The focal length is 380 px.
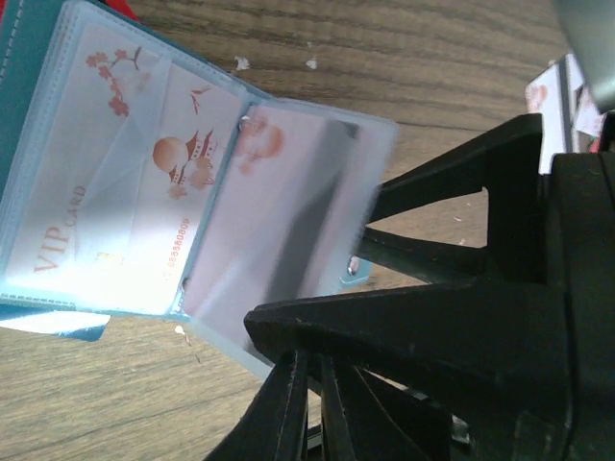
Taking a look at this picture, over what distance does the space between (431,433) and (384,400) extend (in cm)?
1.3

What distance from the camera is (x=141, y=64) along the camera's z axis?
122 mm

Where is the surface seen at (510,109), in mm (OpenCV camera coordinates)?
(132, -82, 246)

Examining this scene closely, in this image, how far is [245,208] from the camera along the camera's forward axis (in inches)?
5.54

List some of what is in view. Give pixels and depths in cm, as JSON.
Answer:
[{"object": "white VIP card", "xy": [115, 227], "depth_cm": 12.9}]

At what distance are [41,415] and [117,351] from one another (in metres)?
0.04

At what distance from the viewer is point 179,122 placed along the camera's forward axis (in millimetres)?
132

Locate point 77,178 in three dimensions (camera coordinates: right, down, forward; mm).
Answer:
(-75, -18, 119)

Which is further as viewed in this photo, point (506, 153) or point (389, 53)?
point (389, 53)

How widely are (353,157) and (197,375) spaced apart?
0.12 m

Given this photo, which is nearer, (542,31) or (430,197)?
(430,197)

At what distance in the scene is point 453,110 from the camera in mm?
220

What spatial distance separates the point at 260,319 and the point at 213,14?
0.12 m

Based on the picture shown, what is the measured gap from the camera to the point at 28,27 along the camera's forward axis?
0.360 feet

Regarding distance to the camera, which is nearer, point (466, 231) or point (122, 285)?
point (122, 285)

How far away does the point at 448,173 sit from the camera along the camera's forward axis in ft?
0.39

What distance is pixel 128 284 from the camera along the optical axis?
0.14 metres

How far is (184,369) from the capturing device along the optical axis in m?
0.17
